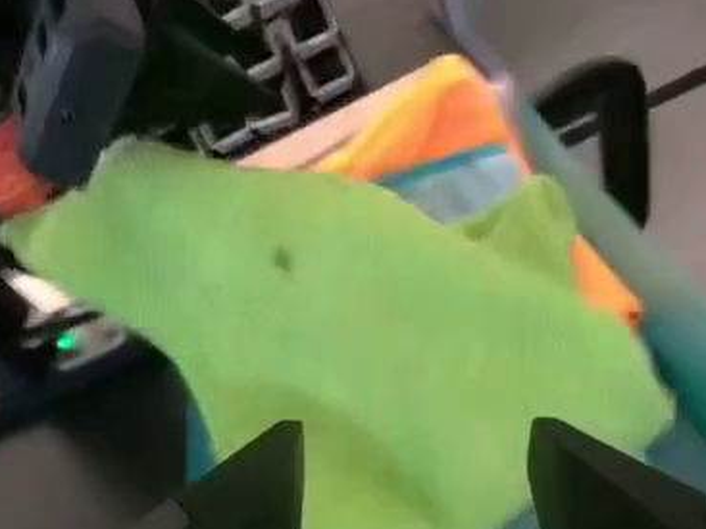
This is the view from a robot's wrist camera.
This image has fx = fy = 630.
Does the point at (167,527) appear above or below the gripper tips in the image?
In the image, the point at (167,527) is below the gripper tips.

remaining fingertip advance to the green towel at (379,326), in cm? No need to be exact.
Roughly 13 cm ahead of the tips.

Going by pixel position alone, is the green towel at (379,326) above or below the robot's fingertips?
In the picture, the green towel at (379,326) is above the robot's fingertips.

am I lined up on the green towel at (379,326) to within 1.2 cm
Nope.

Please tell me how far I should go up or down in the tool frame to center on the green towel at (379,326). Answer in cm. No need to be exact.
Go 2 cm down.

